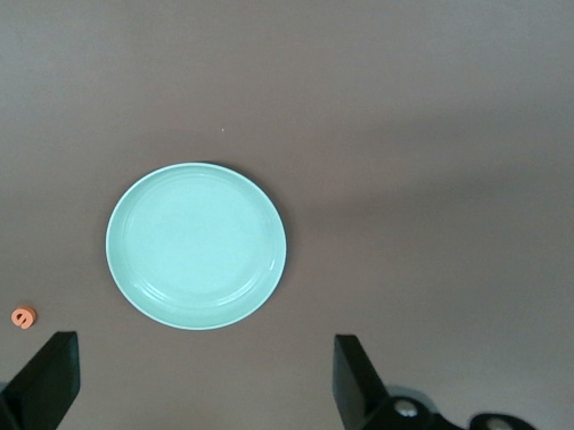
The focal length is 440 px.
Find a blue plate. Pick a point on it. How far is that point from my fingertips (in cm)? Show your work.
Where the fingertips would meet: at (210, 345), depth: about 16.4 cm
Blue plate: at (197, 246), depth: about 50.8 cm
Ahead = object depth - fingertip depth = 50.8 - 16.4 = 34.4 cm
Right of the fingertips: about -3.8 cm
Down from the fingertips: about 1.1 cm
Total distance = sqrt(ahead^2 + right^2 + down^2) = sqrt(34.4^2 + (-3.8)^2 + 1.1^2) = 34.6 cm
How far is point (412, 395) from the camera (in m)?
0.565
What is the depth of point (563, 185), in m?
0.493
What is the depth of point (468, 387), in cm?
56.1
